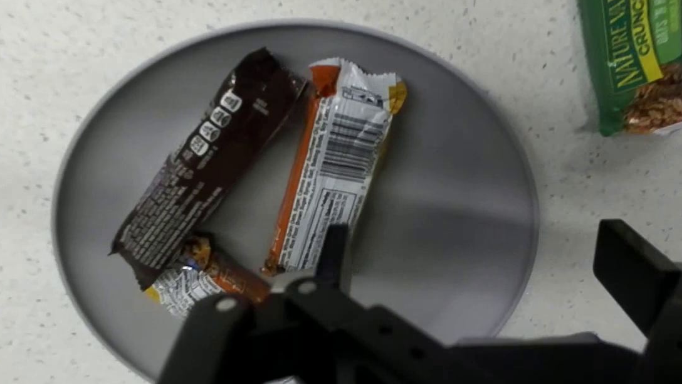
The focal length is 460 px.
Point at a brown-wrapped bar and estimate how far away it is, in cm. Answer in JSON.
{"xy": [208, 162], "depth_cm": 20.9}
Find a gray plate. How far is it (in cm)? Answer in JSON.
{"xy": [452, 150], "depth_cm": 25.0}
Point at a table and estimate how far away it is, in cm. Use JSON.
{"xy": [533, 6], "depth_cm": 22.6}
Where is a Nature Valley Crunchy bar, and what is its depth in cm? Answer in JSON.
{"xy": [640, 37], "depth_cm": 21.6}
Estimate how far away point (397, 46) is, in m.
0.213
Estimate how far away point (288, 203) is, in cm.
23.1
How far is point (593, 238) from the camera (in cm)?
29.7
